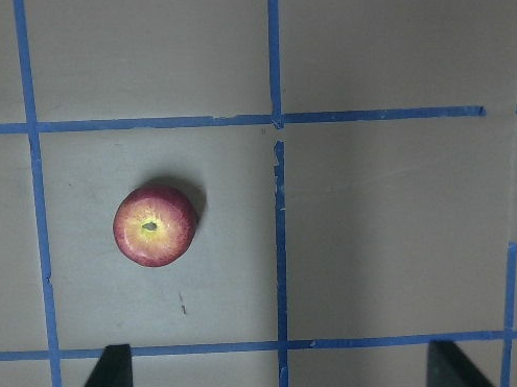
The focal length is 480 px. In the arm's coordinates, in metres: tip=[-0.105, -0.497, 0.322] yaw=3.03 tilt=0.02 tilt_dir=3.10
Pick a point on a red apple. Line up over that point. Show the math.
Red apple: pixel (156, 219)
Spot straight below the gripper: (245, 200)
Offset right in the picture ≈ -0.081 m
Offset up in the picture ≈ -0.006 m
Picture right, in the arm's axes = (cos(yaw), sin(yaw)) = (cos(3.03), sin(3.03)) = (-0.994, 0.111)
Picture up, in the arm's axes = (-sin(yaw), cos(yaw)) = (-0.111, -0.994)
Move = offset right * picture right + offset up * picture up = -0.081 * (-0.994, 0.111) + (-0.006) * (-0.111, -0.994) = (0.081, -0.003) m
New position = tip + move = (-0.105, -0.497) + (0.081, -0.003) = (-0.024, -0.500) m
Distance to move = sqrt(0.081^2 + (-0.003)^2) = 0.081 m
Already lined up (within 0.02 m)? 0.081 >= 0.02, so no
